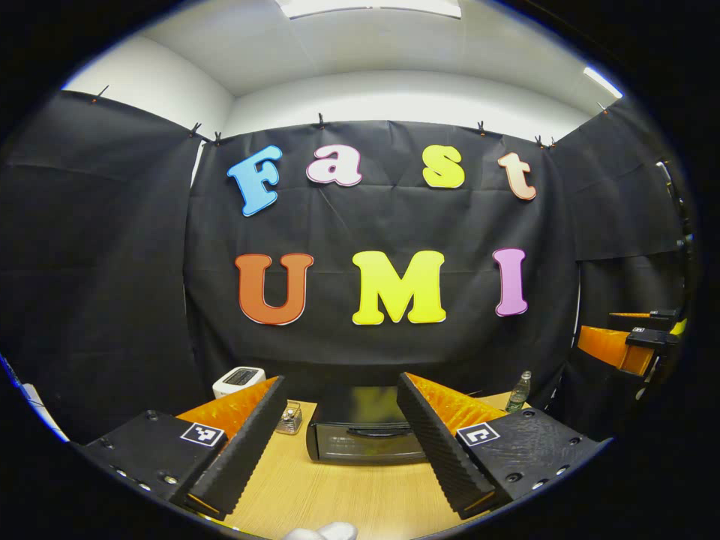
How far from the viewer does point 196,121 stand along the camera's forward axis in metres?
0.761

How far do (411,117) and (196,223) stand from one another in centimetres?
108.5

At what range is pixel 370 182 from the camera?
0.819 m

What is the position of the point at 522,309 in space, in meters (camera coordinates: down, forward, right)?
(0.163, 0.752, 0.625)

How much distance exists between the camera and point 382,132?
33.16 inches

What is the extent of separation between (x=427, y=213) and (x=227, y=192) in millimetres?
800

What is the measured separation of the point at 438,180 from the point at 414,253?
1.136 ft

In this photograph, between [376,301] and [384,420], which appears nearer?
[384,420]

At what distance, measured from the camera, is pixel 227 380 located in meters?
0.547

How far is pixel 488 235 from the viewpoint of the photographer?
31.06 inches

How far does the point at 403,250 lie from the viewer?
31.46 inches

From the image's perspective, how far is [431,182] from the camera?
0.818 meters

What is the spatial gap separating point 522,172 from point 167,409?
73.10 inches

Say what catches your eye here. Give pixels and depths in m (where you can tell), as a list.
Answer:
- wooden table (334, 499)
- closed electric oven (364, 431): 0.351 m

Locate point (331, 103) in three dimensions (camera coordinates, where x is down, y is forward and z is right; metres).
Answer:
(-0.949, 0.911, -0.121)

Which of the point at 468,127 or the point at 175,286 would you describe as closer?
the point at 175,286

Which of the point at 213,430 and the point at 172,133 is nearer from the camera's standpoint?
the point at 213,430

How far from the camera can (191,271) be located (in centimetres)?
77.5
